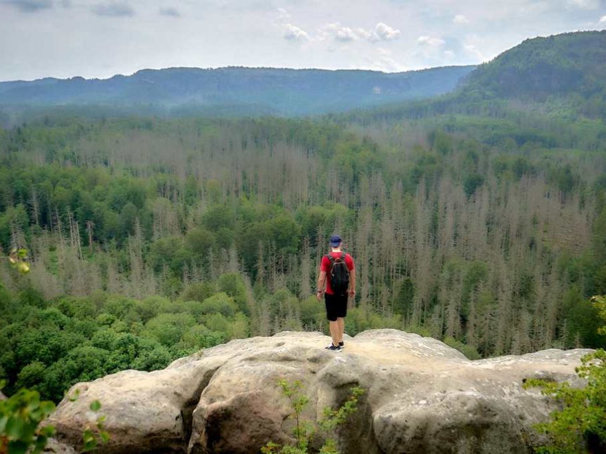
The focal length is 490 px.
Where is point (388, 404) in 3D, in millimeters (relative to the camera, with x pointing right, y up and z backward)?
(2404, -4983, -13634)

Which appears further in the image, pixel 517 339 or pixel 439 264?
pixel 439 264

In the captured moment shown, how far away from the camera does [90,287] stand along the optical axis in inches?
2560

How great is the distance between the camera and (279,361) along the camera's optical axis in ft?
50.4

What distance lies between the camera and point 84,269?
6876 cm

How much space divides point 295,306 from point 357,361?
42075 mm

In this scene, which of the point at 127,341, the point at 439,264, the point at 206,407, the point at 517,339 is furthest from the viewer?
the point at 439,264

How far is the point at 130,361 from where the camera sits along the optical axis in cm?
3241

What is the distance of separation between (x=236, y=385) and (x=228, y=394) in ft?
1.16

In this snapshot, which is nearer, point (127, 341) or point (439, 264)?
point (127, 341)

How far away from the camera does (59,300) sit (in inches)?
1807

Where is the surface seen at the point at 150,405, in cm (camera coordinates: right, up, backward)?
(-488, -571, -1545)

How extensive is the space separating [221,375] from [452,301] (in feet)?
155

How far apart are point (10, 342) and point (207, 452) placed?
2559cm

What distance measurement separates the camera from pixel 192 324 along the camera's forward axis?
44.6m

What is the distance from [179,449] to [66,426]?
3.45 metres

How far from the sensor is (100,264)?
250 feet

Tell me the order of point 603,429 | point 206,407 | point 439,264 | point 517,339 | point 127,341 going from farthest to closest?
1. point 439,264
2. point 517,339
3. point 127,341
4. point 206,407
5. point 603,429

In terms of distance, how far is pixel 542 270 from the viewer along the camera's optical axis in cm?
6988

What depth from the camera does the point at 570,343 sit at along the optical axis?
49.0 metres

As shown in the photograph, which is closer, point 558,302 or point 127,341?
point 127,341

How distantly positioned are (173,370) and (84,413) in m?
3.31

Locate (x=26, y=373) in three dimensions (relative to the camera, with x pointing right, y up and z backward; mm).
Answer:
(-17781, -9482, -31159)
